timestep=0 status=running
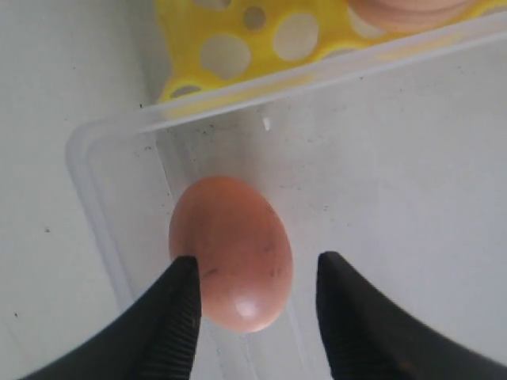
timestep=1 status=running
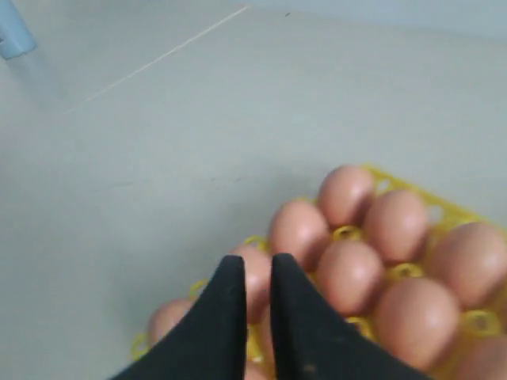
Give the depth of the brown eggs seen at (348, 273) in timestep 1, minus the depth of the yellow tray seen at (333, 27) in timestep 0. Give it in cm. 11.8
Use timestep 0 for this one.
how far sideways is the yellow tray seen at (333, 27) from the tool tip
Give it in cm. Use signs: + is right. 2.3
